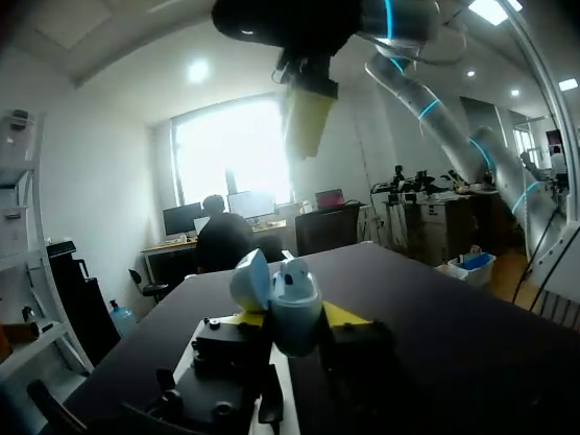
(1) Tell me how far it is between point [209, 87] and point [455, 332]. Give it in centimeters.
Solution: 287.9 cm
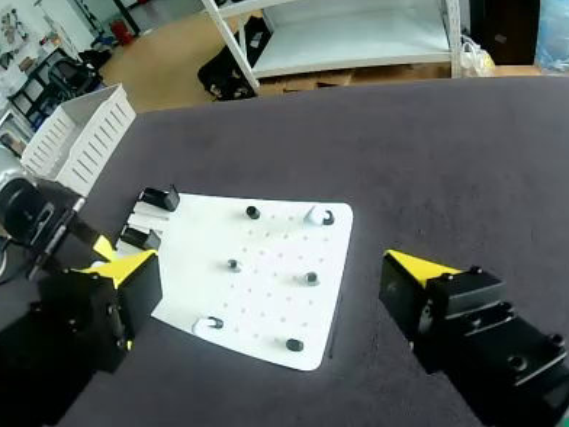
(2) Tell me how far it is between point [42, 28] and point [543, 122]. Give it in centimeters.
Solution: 455.6 cm
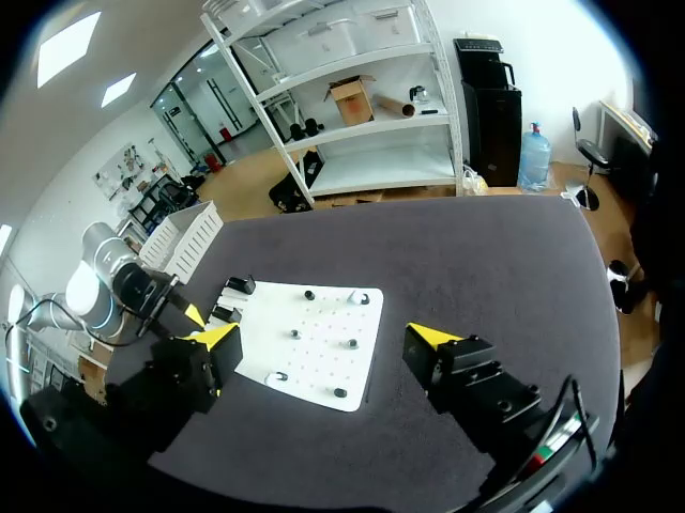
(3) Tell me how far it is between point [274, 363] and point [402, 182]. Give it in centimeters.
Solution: 138.5 cm
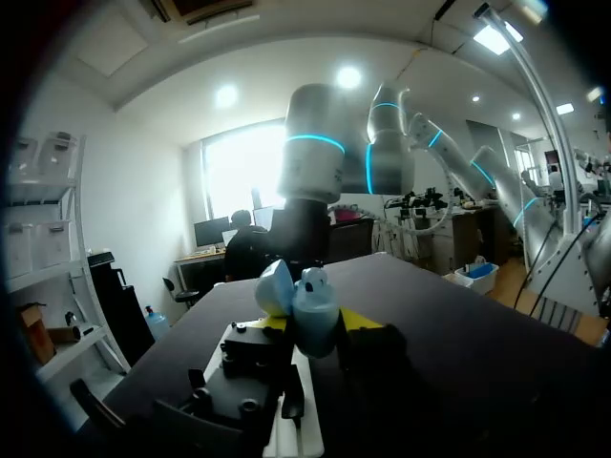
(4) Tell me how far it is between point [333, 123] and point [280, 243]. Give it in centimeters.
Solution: 18.6 cm
